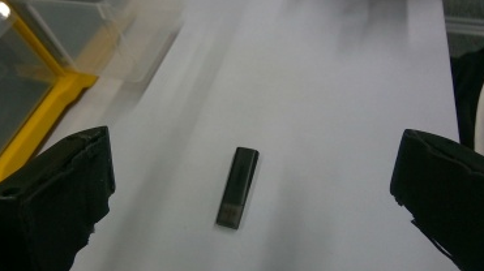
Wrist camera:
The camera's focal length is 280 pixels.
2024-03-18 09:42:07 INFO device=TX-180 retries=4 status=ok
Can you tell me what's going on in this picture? Two black gripper fingers are held open over a pale surface with a small dark stick-like object lying on it, with a clear plastic container and something yellow-framed at the upper left.
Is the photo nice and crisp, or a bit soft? A bit soft and grainy
How much length does the small flat black stick at (236, 186) have? About 62 mm
The small flat black stick at (236, 186) — how wide is it in reality? About 16 mm
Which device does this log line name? TX-180
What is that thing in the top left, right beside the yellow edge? It looks like a clear plastic container or bin.
